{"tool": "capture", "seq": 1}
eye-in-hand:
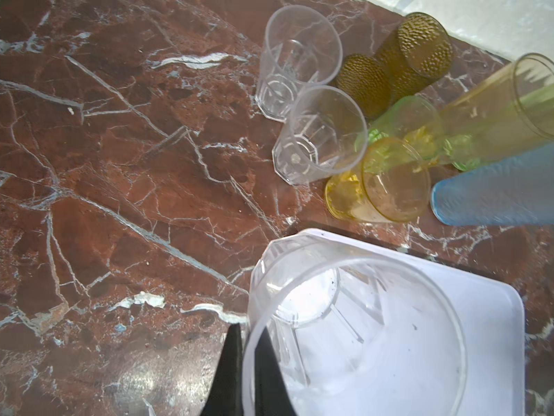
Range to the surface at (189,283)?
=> The depth is 0.257 meters.
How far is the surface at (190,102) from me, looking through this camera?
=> Close to 0.285 meters.
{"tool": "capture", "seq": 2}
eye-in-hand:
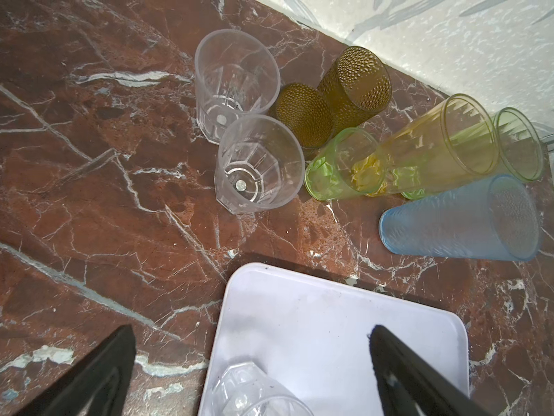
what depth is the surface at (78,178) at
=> Close to 0.223 meters.
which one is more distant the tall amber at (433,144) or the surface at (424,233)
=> The surface at (424,233), by depth.
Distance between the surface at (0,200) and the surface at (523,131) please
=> Roughly 0.568 meters.
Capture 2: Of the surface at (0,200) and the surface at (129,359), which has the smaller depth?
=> The surface at (129,359) is the nearer one.
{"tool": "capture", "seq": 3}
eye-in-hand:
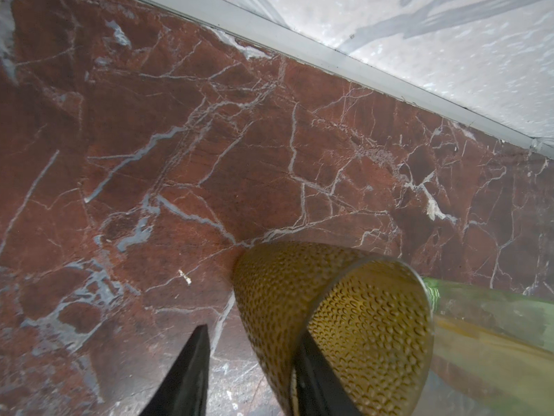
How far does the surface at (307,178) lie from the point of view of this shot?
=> The camera is 0.199 meters from the surface at (307,178).
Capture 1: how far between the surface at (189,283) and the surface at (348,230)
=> About 0.215 meters apart.
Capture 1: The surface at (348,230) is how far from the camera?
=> 0.330 meters, roughly.
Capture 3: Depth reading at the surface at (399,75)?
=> Approximately 0.272 meters.
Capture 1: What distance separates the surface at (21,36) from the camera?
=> 0.234 meters or so.
